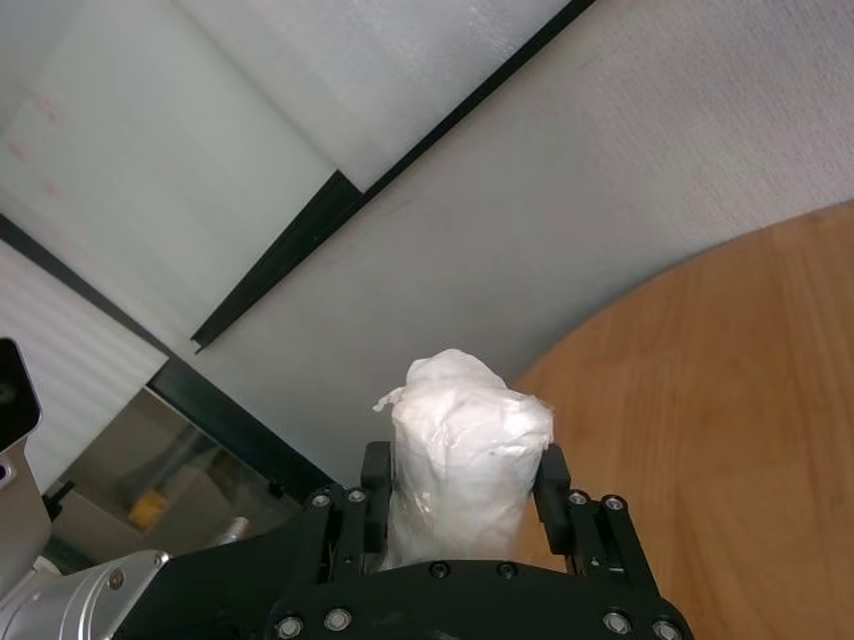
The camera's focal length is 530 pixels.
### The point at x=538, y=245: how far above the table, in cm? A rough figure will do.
7

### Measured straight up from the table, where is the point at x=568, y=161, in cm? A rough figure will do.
14

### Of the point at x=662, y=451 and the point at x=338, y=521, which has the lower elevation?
point at x=662, y=451

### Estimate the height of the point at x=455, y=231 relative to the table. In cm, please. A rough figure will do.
14

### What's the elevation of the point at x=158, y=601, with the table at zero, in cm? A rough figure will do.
21

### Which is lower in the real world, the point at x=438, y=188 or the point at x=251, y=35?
point at x=438, y=188

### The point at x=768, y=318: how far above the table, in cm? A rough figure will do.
0

